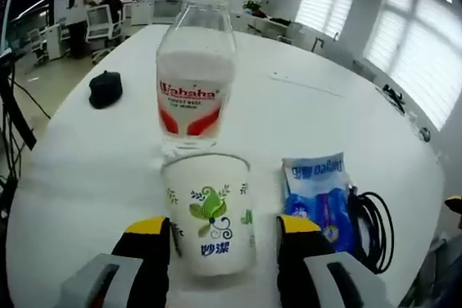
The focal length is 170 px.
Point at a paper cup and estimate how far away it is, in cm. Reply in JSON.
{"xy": [209, 200], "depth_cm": 9.7}
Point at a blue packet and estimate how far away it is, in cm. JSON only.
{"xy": [316, 188], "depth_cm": 18.2}
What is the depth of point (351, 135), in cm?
31.0
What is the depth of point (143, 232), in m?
0.082
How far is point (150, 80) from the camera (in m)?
0.301
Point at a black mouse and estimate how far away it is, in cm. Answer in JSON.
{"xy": [105, 86], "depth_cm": 21.8}
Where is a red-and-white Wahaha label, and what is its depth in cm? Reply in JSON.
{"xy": [190, 104], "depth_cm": 10.9}
